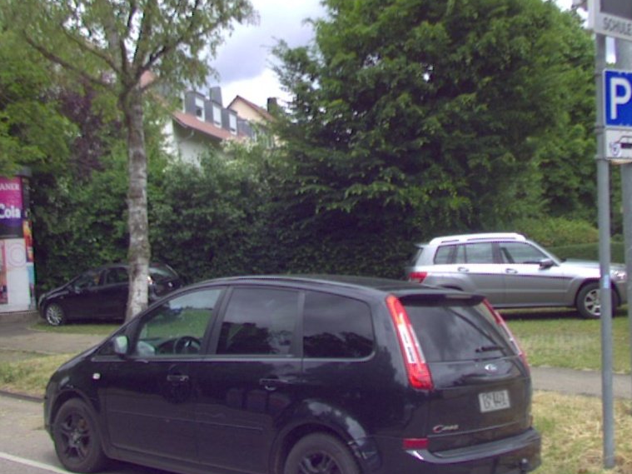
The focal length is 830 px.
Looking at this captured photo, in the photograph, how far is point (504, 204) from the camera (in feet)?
77.8

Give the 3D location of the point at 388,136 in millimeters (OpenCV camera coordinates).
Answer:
(1922, -2625, 22681)

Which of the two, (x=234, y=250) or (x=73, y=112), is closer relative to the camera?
(x=234, y=250)

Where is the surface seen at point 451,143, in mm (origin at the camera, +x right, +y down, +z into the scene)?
(3589, -2425, 22662)

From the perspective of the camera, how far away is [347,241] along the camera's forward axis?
24442 mm

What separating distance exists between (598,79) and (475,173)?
17.3 meters

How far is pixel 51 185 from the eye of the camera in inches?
979

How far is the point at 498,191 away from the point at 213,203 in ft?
26.9

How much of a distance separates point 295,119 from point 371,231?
3.76m

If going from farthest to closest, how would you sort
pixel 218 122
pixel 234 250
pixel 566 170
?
pixel 566 170
pixel 218 122
pixel 234 250

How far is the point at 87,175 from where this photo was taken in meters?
25.6

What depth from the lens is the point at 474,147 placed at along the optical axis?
23.3 meters

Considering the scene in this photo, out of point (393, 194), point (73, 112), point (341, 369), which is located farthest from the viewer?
point (73, 112)

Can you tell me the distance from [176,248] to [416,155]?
739cm

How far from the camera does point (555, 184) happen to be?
5113cm

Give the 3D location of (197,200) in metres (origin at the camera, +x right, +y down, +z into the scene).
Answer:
(-3.36, -0.99, 23.35)

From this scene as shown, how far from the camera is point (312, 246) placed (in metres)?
24.2

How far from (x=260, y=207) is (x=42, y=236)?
668cm

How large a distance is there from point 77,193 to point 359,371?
2237 cm

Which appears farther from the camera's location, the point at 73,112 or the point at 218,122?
the point at 218,122

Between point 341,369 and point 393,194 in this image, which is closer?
point 341,369

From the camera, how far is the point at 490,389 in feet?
16.8

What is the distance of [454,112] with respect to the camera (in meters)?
22.2
